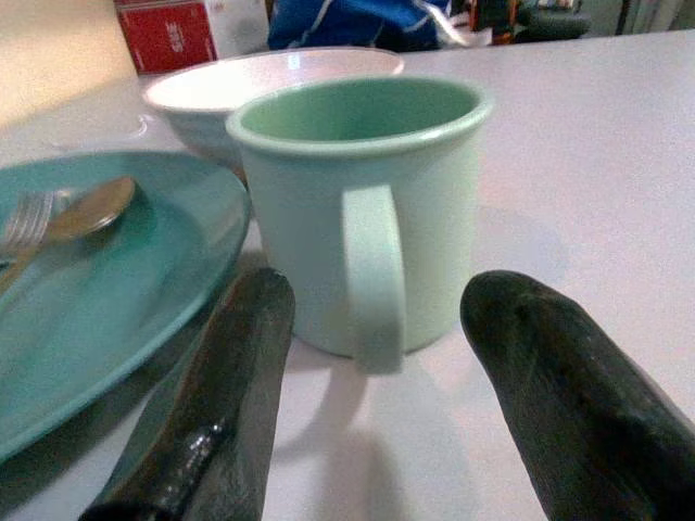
If a curtain were drawn across the photo starting from the left edge, would the white bowl seen at (197, 97) be hidden before the centre is? -> yes
Suppose the white bowl seen at (197, 97) gets bumped rightward in the photo. Does that move it toward the centre? -> yes
